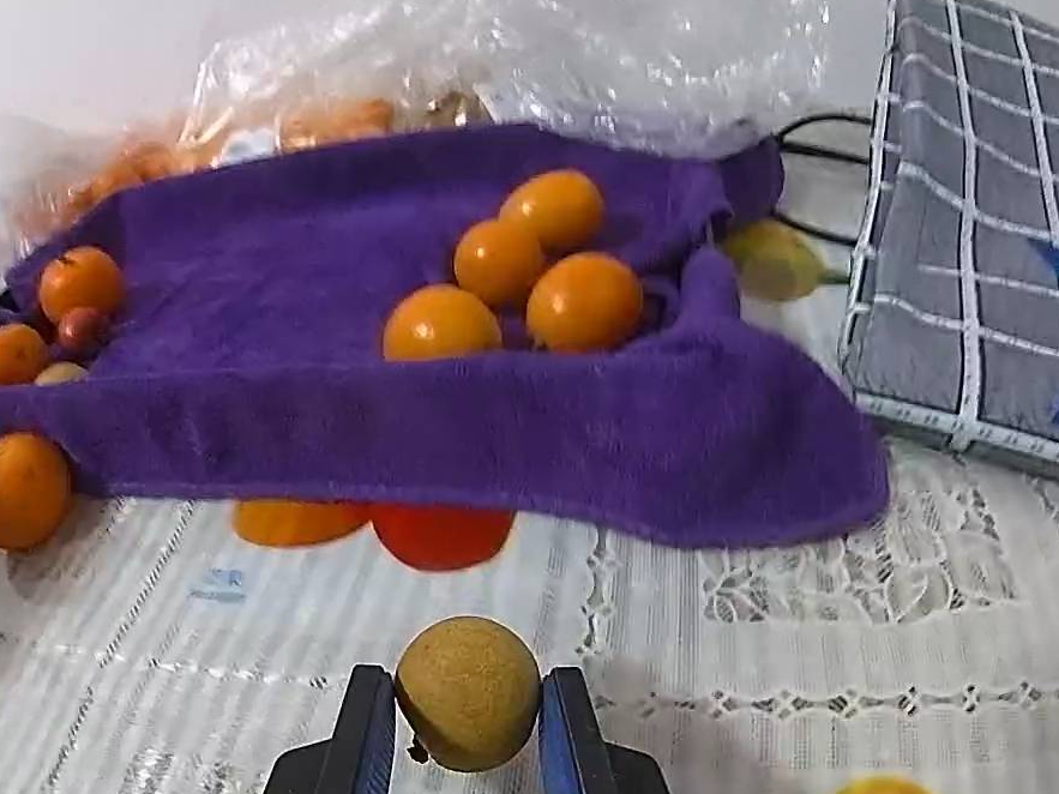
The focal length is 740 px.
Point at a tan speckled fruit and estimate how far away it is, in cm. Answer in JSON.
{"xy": [468, 678], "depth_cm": 11.1}
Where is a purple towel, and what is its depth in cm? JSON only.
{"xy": [242, 374], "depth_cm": 19.1}
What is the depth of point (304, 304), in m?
0.284
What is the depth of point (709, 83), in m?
0.278
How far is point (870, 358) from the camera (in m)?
0.173
